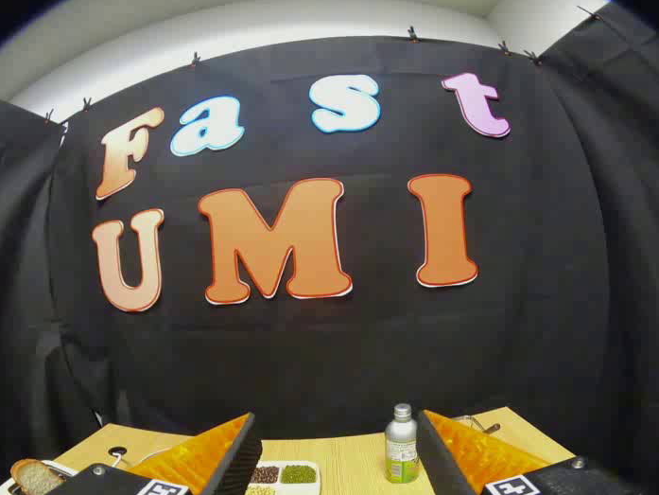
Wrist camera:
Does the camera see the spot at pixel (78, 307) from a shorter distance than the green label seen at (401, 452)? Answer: No
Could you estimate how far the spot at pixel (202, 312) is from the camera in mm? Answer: 723 millimetres
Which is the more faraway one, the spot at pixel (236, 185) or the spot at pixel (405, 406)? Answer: The spot at pixel (236, 185)
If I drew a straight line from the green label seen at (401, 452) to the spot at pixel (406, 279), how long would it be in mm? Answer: 428 millimetres
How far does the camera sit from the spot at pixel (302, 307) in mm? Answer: 703 millimetres
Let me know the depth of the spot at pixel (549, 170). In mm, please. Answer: 679 millimetres
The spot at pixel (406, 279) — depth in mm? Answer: 687 millimetres
